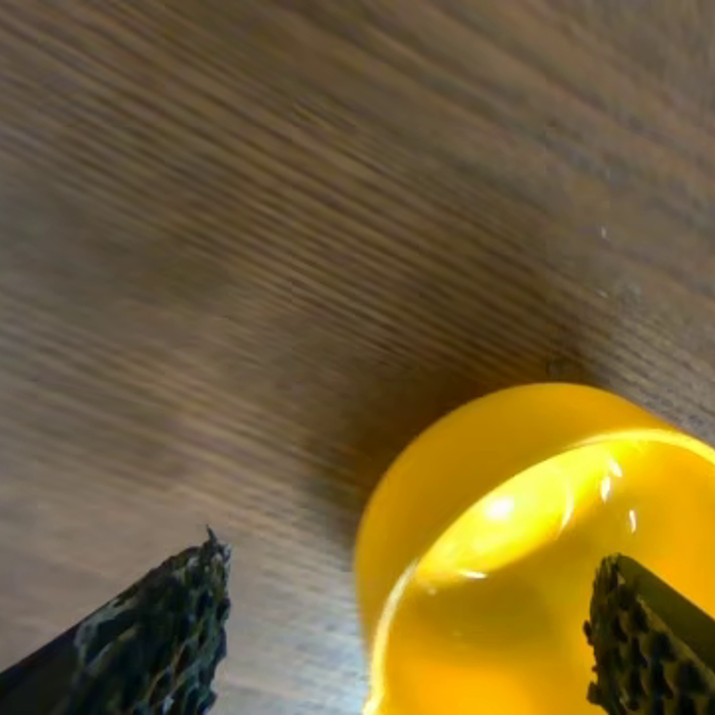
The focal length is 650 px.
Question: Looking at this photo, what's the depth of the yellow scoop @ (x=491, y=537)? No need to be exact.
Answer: 12 centimetres

